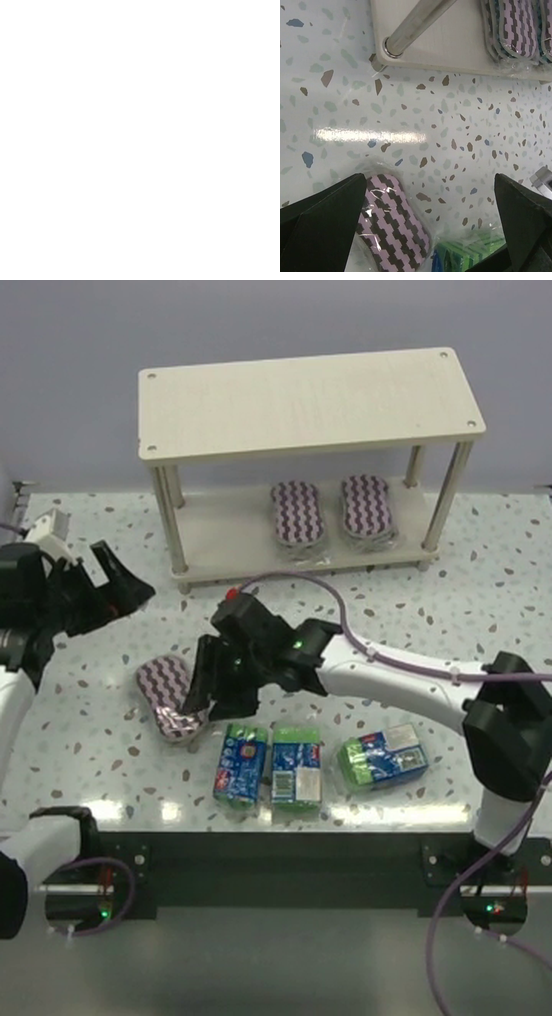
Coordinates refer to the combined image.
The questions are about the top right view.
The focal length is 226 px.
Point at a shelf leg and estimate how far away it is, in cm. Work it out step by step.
Location: (415, 26)
Endpoints: (408, 14), (424, 30)
Span in pixels = sqrt((424 - 408)^2 + (30 - 14)^2) = 23 px
Actual span ≈ 2.3 cm
Depth = focal length * actual span / span in pixels = 226 * 2.3 / 23 = 22.6 cm
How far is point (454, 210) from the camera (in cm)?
41.9
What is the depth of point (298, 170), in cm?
28.8
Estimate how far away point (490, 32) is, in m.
0.400
